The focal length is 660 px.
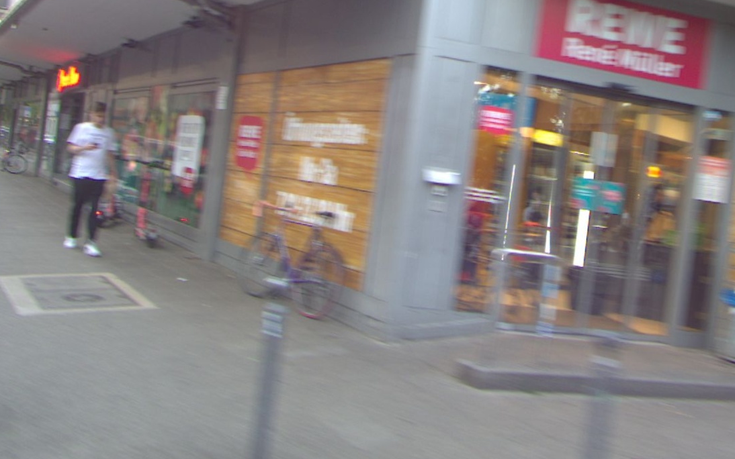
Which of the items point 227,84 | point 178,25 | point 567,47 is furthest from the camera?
point 178,25

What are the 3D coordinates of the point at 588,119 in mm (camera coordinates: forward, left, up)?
(10191, -3518, 1694)

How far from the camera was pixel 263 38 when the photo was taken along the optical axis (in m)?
8.51

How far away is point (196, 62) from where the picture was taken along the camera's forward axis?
1051cm

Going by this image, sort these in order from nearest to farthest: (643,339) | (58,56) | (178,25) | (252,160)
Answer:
(643,339)
(252,160)
(178,25)
(58,56)

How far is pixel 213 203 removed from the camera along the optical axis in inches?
365

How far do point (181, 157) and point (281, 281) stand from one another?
4.24 metres

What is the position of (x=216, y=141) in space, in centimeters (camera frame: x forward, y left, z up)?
(930, 204, 117)

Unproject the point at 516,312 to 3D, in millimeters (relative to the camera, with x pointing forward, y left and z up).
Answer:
(6967, -1593, -848)

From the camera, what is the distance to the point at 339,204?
6.70 meters

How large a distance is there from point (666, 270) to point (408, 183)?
3699 millimetres

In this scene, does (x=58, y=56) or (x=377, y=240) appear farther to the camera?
(x=58, y=56)

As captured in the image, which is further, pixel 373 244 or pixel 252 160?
pixel 252 160

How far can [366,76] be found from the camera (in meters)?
6.43

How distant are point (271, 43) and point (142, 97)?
5.59 metres

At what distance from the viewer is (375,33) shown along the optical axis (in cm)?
628

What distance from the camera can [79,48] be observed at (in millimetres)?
16400

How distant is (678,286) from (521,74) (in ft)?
8.32

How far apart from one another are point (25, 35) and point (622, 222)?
1433cm

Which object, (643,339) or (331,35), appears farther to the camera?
(331,35)

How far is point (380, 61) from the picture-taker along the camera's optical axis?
6257 millimetres

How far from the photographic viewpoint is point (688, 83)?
6.06 meters

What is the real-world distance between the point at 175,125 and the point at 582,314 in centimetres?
724
